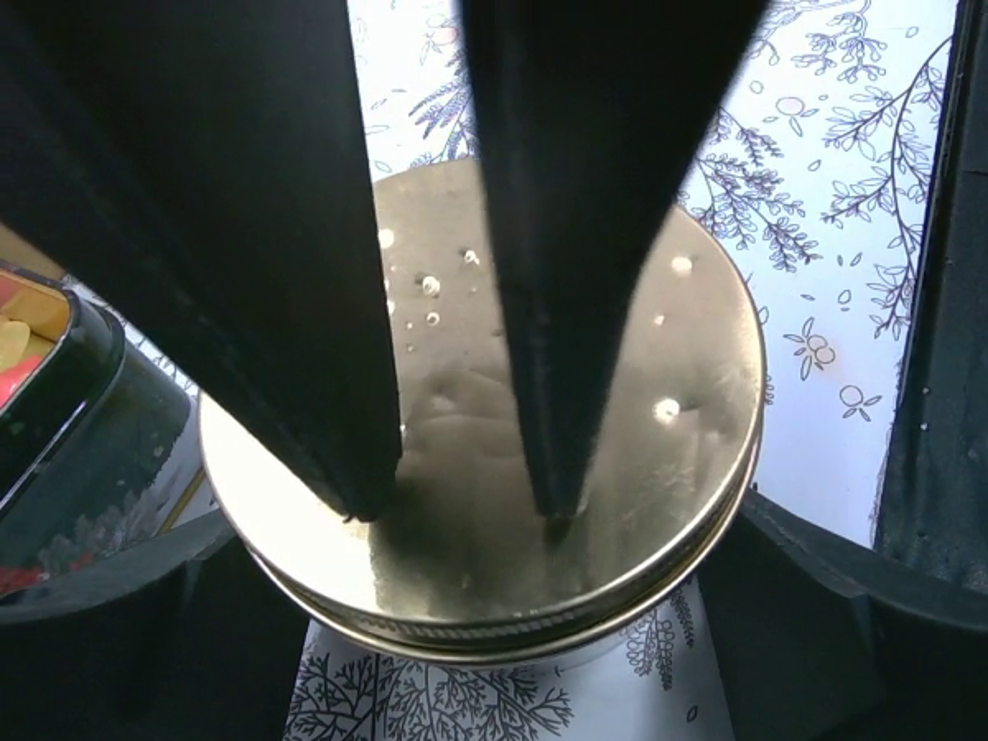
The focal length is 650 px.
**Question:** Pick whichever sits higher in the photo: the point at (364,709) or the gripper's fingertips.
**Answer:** The gripper's fingertips

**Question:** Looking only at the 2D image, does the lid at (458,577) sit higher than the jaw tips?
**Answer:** No

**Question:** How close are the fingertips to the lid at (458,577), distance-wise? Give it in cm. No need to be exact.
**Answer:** About 7 cm

